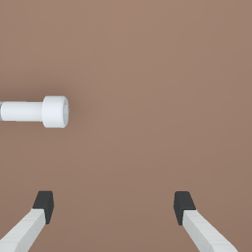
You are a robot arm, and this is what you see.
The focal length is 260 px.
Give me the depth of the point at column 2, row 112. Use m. around 0.244 metres
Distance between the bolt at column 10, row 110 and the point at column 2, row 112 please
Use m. around 0.008 metres
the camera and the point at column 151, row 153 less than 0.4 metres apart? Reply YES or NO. YES
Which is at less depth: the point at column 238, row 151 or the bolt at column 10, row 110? the bolt at column 10, row 110
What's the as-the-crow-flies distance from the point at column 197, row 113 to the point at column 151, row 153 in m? around 0.064 metres
